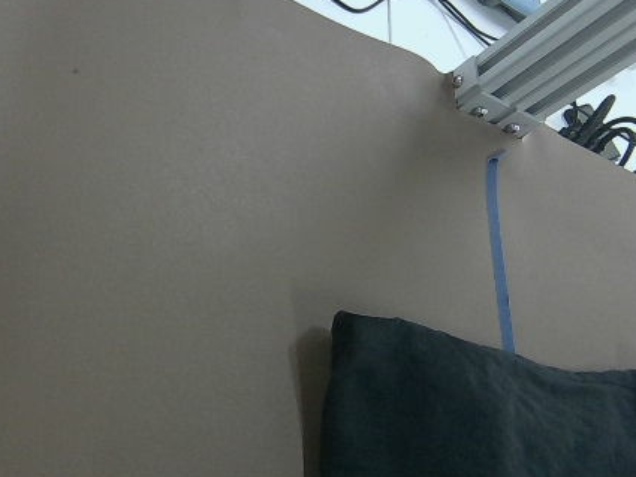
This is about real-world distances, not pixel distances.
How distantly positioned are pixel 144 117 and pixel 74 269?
9.0 centimetres

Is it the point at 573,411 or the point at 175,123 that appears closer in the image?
the point at 175,123

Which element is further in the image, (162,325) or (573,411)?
(573,411)

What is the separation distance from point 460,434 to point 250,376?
12.2cm

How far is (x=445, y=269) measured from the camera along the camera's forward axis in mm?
419

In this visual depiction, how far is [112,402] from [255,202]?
12.7 cm

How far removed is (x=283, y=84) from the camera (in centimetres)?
40.1

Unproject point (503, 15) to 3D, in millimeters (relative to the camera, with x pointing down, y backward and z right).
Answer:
(-254, -798, 211)

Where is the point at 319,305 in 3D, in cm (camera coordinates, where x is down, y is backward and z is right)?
(3.4, -35.5, 0.1)

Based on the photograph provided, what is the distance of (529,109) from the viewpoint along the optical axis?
1.589 feet

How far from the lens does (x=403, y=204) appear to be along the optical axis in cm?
41.9

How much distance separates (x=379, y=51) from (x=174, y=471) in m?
0.300

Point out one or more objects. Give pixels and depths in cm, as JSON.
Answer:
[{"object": "aluminium frame post", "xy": [615, 6], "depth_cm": 40.3}]

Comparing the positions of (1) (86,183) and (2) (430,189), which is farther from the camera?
(2) (430,189)

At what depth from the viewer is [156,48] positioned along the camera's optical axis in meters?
0.358

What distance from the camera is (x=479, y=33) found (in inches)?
29.68

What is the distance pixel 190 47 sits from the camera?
1.219 ft

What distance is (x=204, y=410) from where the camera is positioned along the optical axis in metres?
0.297
